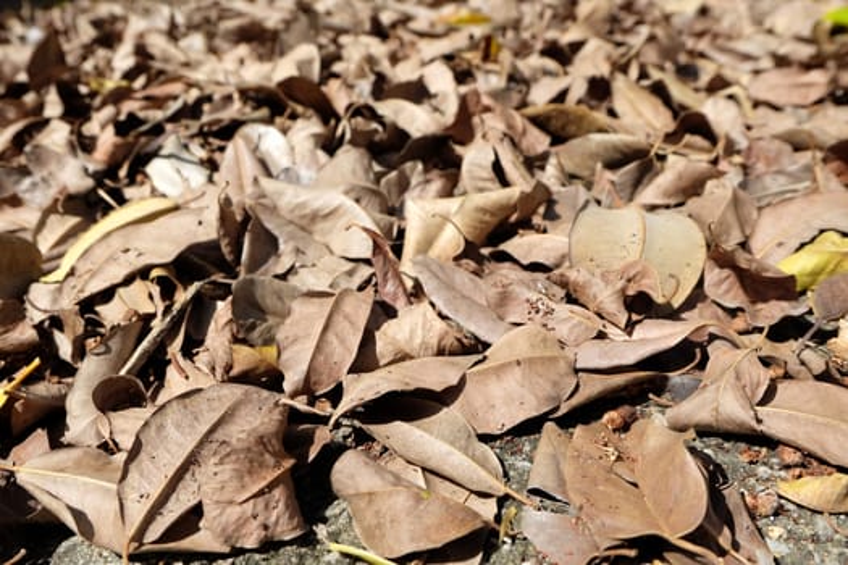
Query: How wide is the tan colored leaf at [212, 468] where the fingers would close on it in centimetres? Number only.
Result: 6.6
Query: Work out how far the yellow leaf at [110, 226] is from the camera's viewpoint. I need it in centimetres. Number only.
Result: 58.3
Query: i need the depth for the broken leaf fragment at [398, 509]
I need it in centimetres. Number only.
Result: 43.8
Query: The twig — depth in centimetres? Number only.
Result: 51.2
